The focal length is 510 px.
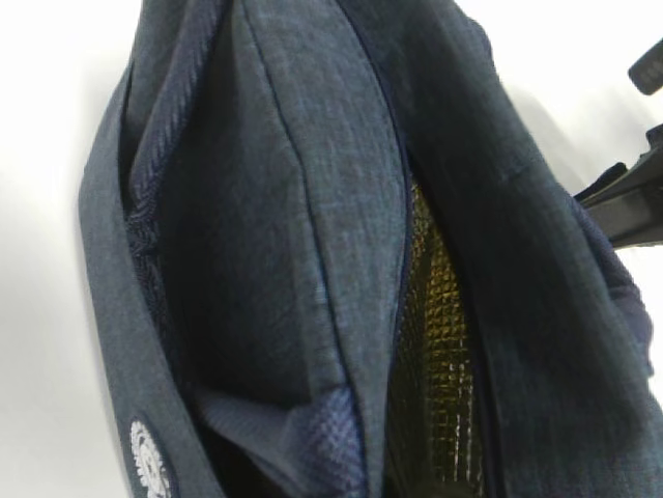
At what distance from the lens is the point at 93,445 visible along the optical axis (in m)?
0.248

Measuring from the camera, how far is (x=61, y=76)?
311 mm

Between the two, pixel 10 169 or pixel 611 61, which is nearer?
pixel 10 169

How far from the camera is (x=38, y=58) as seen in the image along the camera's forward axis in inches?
12.23

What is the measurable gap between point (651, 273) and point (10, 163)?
46.6 centimetres

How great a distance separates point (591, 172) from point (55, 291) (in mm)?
415

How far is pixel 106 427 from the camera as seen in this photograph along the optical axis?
252 millimetres

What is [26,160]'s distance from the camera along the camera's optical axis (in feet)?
0.938

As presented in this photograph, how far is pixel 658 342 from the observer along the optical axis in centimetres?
39.8

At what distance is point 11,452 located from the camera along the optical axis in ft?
0.774

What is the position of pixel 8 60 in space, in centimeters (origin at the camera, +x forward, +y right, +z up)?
(30.4, -19.1, 10.2)

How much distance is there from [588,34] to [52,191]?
1.642ft

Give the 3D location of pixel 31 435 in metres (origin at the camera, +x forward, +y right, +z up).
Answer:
(0.241, -0.141, -0.095)

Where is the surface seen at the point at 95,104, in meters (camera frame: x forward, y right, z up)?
(0.311, -0.143, 0.078)

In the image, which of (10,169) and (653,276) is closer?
(10,169)

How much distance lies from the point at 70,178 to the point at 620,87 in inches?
19.20

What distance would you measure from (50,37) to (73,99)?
4.6 cm

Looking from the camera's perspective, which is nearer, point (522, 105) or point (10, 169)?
point (10, 169)

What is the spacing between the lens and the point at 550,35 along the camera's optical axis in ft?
1.611

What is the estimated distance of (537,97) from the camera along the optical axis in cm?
45.4

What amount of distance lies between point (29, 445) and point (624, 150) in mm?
498
